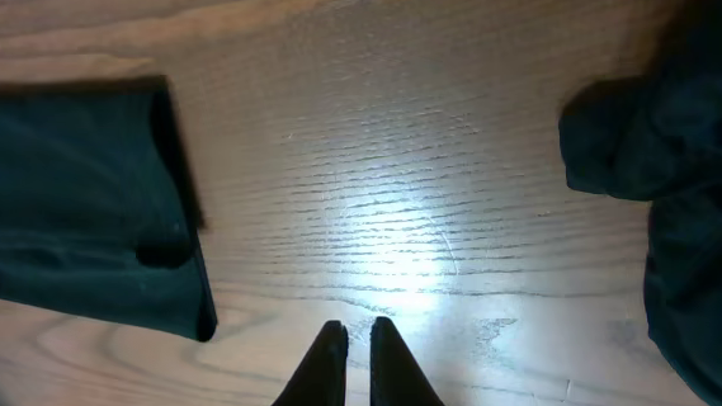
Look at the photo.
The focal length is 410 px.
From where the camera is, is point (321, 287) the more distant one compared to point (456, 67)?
Yes.

